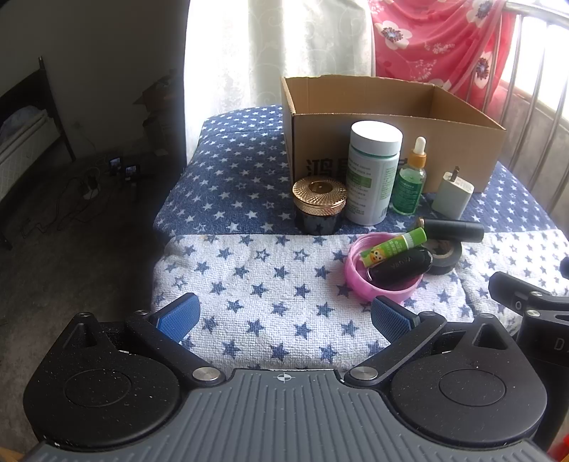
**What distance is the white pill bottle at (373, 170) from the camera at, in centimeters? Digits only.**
23.6

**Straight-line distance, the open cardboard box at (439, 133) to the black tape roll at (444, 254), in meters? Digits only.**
0.142

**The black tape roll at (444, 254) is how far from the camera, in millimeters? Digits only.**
235

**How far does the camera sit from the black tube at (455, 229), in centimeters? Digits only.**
22.8

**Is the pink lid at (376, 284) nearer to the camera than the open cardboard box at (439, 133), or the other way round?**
pink lid

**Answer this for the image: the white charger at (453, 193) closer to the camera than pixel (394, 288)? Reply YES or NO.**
NO

